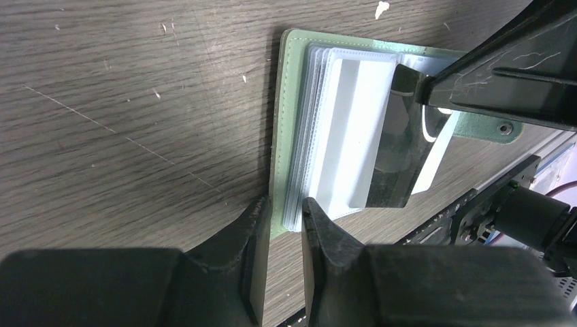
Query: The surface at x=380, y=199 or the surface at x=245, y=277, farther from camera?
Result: the surface at x=380, y=199
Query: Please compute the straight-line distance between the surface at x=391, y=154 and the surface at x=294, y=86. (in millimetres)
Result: 79mm
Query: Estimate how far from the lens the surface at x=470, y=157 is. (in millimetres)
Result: 287mm
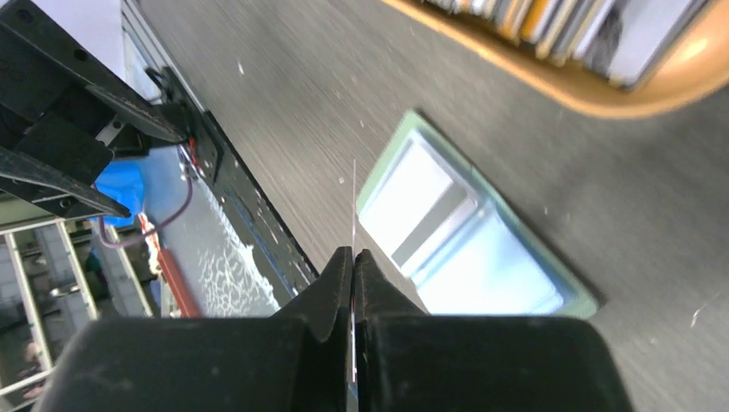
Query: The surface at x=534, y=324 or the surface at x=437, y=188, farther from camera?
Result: the surface at x=437, y=188
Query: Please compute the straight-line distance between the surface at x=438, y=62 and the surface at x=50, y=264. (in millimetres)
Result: 4569mm
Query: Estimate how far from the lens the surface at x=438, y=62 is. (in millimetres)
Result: 227mm
